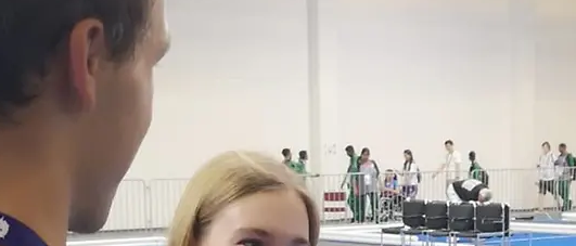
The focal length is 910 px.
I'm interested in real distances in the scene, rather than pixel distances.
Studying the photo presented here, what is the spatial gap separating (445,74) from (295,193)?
64.2 ft

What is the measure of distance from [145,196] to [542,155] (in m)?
9.15

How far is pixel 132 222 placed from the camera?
18.0 m

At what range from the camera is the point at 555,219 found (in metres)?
18.6

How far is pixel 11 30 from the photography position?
27.9 inches

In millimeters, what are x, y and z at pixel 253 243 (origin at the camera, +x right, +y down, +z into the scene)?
(-76, 268, 2016)

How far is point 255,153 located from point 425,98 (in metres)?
19.2

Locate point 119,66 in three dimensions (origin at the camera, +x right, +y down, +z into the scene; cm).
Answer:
(-14, -5, 76)

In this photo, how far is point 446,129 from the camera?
835 inches

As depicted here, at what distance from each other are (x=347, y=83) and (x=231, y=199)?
59.5ft

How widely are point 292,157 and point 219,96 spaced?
2.00 metres

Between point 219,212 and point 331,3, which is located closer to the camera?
point 219,212

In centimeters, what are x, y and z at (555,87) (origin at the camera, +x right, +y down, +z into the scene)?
(674, -91, 2243)

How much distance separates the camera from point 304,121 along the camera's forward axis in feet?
65.0

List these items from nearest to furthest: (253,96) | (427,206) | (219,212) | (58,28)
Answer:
(58,28), (219,212), (427,206), (253,96)

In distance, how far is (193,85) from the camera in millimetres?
18845

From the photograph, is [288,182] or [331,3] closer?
[288,182]

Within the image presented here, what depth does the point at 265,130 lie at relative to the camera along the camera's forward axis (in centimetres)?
1952

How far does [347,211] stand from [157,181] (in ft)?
12.8

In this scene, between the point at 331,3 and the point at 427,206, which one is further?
the point at 331,3

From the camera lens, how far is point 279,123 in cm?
1961

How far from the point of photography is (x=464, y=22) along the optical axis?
70.2ft

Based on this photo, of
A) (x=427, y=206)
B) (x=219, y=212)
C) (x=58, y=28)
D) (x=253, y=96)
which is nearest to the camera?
(x=58, y=28)
